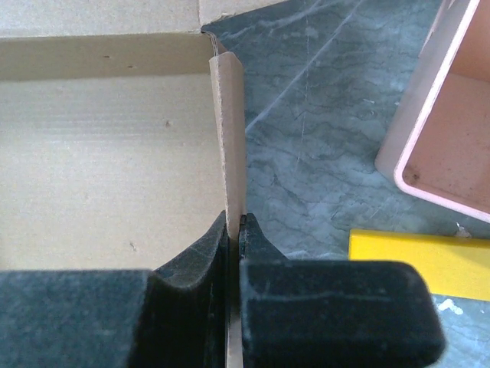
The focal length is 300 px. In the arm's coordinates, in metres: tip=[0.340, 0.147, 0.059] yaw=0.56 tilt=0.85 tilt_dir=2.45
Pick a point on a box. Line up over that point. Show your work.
Box: at (434, 153)
Going straight down, the gripper lands at: (271, 201)
Error right in the image: about 0.092 m
Error up in the image: about 0.031 m
Image right, in the arm's axes = (cos(yaw), sin(yaw)) = (cos(0.56), sin(0.56)) = (0.847, 0.531)
Image up, in the arm's axes = (-sin(yaw), cos(yaw)) = (-0.531, 0.847)
Move = error right * image right + error up * image up = 0.092 * (0.847, 0.531) + 0.031 * (-0.531, 0.847) = (0.061, 0.075) m
New position = tip + move = (0.340, 0.147) + (0.061, 0.075) = (0.401, 0.222) m
Distance to move = sqrt(0.061^2 + 0.075^2) = 0.097 m
Lined up before moving (within 0.02 m)? 0.097 >= 0.02, so no
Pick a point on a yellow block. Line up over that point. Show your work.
Yellow block: at (453, 264)
Going straight down, the gripper lands at: (271, 201)
Error right in the image: about 0.101 m
Error up in the image: about -0.025 m
Image right, in the arm's axes = (cos(yaw), sin(yaw)) = (cos(0.56), sin(0.56)) = (0.847, 0.531)
Image up, in the arm's axes = (-sin(yaw), cos(yaw)) = (-0.531, 0.847)
Move = error right * image right + error up * image up = 0.101 * (0.847, 0.531) + (-0.025) * (-0.531, 0.847) = (0.099, 0.032) m
New position = tip + move = (0.340, 0.147) + (0.099, 0.032) = (0.439, 0.179) m
Distance to move = sqrt(0.099^2 + 0.032^2) = 0.104 m
Lined up before moving (within 0.02 m)? 0.104 >= 0.02, so no
